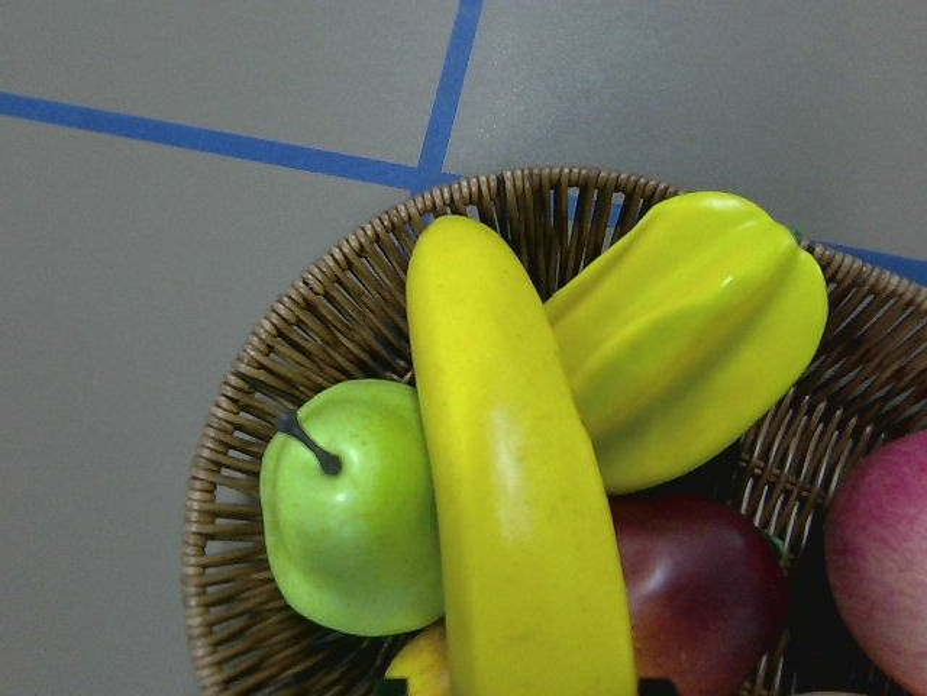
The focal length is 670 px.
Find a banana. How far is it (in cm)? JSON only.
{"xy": [536, 601], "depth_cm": 13.4}
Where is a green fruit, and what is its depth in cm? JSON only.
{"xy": [345, 471], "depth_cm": 16.4}
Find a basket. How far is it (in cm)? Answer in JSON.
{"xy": [333, 329], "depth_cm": 23.0}
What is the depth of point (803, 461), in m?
0.234
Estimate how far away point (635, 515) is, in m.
0.197
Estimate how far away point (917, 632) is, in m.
0.170
